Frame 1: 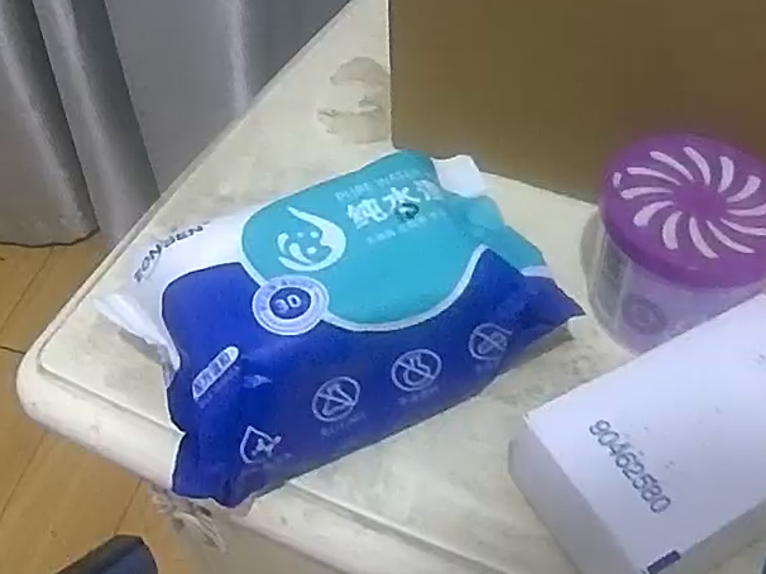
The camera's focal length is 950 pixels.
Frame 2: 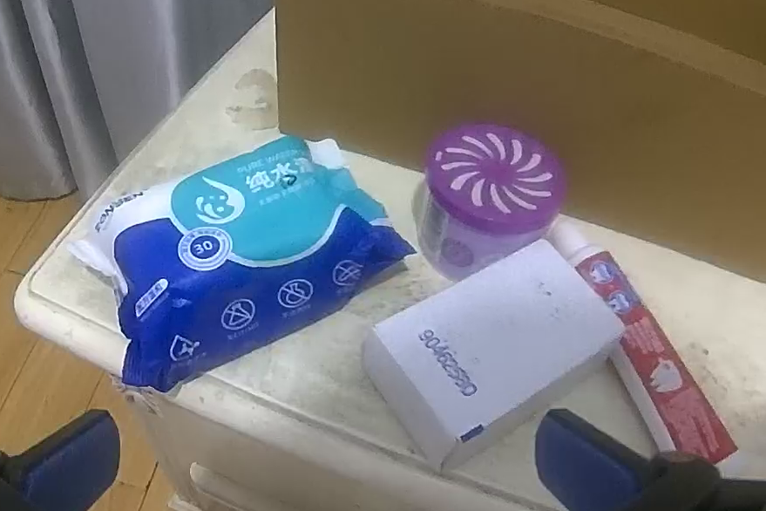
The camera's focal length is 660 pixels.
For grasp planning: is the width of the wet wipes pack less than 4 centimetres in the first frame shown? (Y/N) N
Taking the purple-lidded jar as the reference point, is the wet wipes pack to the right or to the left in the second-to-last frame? Left
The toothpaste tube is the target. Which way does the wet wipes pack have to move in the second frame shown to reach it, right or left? Right
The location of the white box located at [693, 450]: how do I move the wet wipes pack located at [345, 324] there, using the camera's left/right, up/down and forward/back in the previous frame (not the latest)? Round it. 10 centimetres to the right / 4 centimetres down / 0 centimetres back
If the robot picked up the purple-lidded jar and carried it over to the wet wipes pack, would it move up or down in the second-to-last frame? Down
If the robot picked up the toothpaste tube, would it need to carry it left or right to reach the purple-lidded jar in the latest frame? Left
